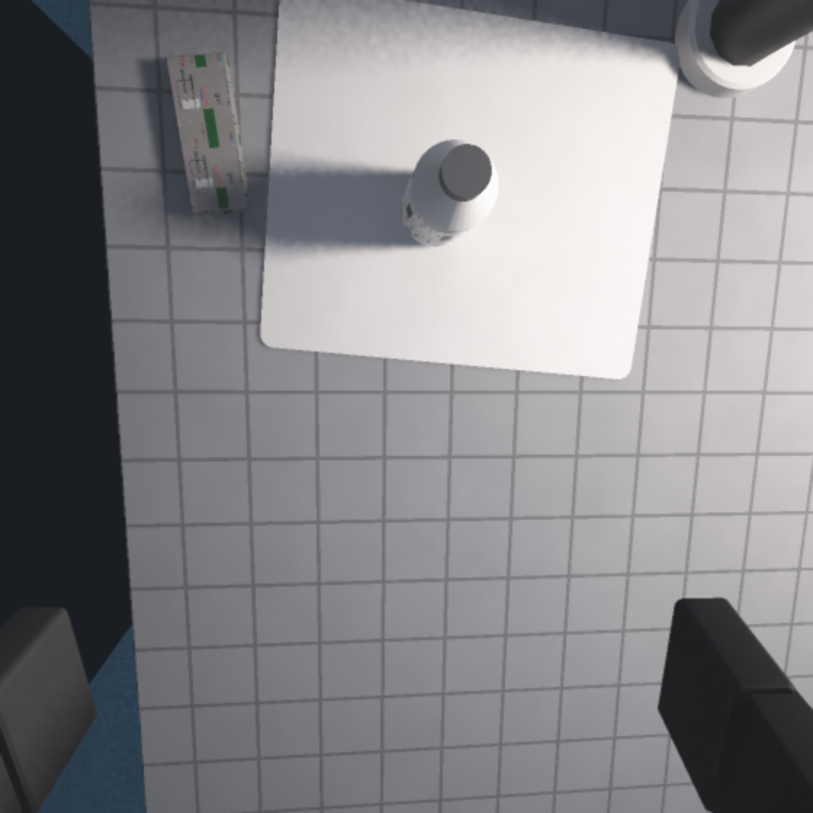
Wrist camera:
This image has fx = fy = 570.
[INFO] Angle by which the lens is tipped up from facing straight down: 11°
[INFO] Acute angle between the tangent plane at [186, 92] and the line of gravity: 90°
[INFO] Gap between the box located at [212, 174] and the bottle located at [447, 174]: 4.7 inches
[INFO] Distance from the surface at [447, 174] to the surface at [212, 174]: 7.9 inches
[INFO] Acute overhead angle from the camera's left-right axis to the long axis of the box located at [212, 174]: 84°
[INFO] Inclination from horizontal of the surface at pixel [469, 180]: 0°
